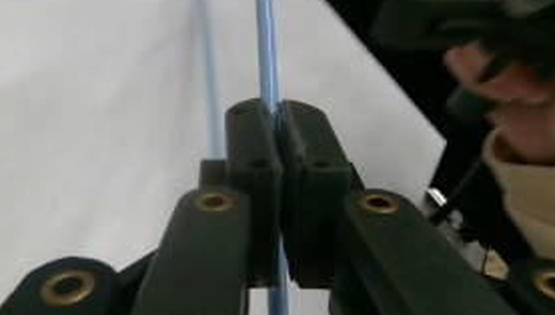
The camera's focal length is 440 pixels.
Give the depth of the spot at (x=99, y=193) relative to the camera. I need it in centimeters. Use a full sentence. Relative to the camera, the spot at (x=99, y=193) sits at a depth of 20.8cm.
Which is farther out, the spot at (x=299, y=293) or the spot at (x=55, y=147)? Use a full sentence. Comparing the spot at (x=55, y=147) and the spot at (x=299, y=293), the more distant object is the spot at (x=299, y=293).
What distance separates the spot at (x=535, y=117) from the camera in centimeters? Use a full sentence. The depth of the spot at (x=535, y=117) is 25.1cm.
